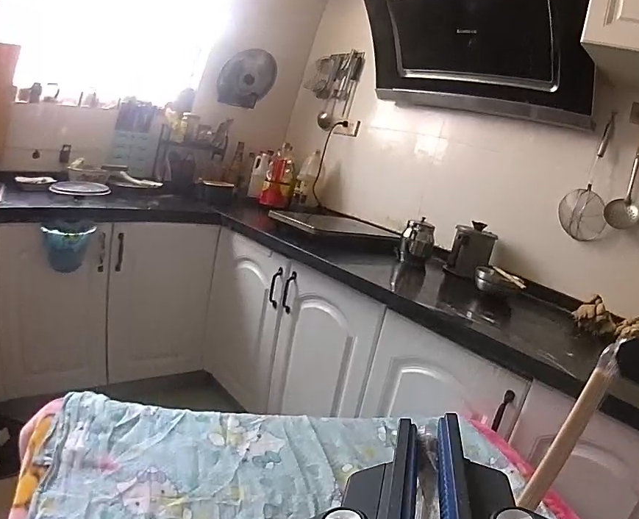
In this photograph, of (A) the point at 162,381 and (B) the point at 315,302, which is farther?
(A) the point at 162,381

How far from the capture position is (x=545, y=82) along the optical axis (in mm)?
1169

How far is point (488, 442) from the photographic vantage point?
28.28 inches

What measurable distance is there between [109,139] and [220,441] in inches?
62.10

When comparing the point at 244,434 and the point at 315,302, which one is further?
the point at 315,302

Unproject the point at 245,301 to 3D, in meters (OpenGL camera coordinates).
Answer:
(-0.250, -0.136, -1.517)

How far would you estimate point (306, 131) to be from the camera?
7.083ft

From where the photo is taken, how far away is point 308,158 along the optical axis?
2054mm

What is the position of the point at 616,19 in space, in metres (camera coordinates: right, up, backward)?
(0.677, 0.640, -0.836)

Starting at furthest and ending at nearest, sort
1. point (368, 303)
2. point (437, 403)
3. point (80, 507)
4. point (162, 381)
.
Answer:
point (162, 381)
point (368, 303)
point (437, 403)
point (80, 507)

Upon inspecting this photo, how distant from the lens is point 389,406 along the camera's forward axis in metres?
1.03

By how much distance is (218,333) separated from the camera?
1.67 metres

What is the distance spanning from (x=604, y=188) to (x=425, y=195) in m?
0.67

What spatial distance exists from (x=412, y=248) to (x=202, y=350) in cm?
91.7

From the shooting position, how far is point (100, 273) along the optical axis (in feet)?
4.53

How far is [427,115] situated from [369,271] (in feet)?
2.71

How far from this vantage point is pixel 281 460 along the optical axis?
604 mm

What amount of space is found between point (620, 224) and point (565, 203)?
7.17 inches

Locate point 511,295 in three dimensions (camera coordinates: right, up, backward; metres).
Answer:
(0.530, -0.094, -1.178)

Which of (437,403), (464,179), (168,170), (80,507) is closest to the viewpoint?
(80,507)

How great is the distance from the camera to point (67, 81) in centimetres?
160.5

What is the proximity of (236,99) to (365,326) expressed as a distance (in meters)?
1.43

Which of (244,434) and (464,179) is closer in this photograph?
(244,434)
